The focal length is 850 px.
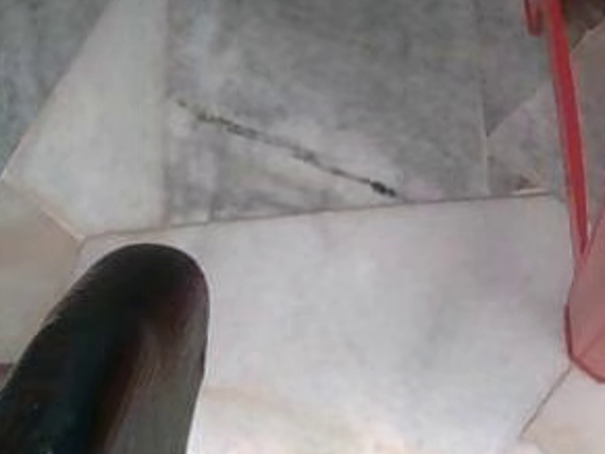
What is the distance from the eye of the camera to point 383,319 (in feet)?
2.236

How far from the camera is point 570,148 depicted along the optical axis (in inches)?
21.46

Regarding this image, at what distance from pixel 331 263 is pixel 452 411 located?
15.6cm

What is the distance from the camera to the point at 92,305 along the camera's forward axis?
0.271 feet

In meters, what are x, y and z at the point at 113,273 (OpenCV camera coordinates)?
(-0.020, 0.005, 0.090)

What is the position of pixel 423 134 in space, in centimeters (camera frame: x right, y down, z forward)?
(10.3, -7.8, 70.7)

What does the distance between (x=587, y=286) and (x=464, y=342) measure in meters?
0.190

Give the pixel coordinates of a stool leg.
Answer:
(603,221)

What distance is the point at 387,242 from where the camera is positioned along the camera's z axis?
69.5 cm

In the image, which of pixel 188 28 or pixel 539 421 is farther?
pixel 188 28

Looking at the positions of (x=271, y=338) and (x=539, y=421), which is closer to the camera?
(x=539, y=421)

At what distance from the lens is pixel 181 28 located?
80.6 cm

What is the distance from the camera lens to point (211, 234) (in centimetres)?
74.9

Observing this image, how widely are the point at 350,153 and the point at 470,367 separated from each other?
20.9cm

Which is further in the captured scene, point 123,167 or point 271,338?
point 123,167

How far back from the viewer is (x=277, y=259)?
2.375 feet

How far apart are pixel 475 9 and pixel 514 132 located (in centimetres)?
12.0

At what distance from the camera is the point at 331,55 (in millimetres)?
751
